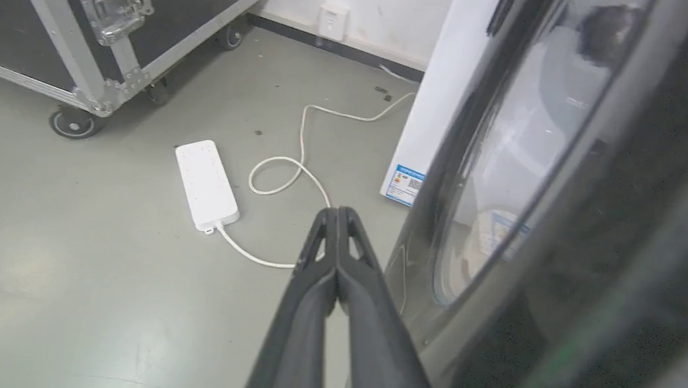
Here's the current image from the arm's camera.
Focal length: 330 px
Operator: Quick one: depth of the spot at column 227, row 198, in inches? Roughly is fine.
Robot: Approximately 29 inches.
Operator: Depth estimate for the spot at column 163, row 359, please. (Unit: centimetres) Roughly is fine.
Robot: That's 55 centimetres.
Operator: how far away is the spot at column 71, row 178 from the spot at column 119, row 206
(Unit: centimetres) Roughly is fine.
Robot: The distance is about 15 centimetres.
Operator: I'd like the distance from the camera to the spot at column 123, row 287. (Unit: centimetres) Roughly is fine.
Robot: 61 centimetres.
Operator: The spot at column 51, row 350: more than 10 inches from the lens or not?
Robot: Yes.
